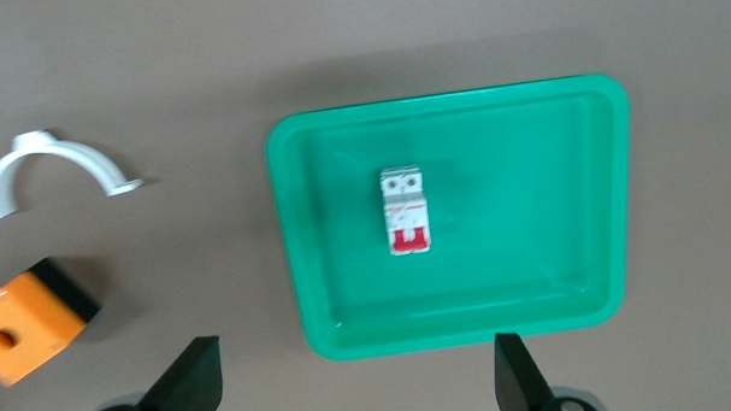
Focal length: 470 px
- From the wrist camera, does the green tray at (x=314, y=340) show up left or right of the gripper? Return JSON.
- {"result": "left"}
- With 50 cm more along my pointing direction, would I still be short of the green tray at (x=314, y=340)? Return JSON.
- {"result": false}
